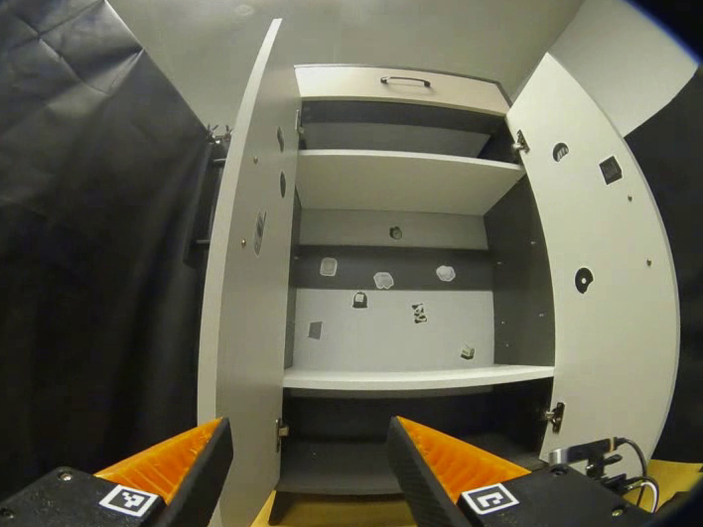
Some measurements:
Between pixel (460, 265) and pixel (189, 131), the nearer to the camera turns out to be pixel (460, 265).
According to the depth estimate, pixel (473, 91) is 24.7 inches from the camera.
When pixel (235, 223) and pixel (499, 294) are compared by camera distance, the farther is pixel (499, 294).
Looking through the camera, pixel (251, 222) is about 10.4 inches away.
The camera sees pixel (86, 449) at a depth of 14.5 inches.
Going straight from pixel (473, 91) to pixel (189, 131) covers 37.6 inches.
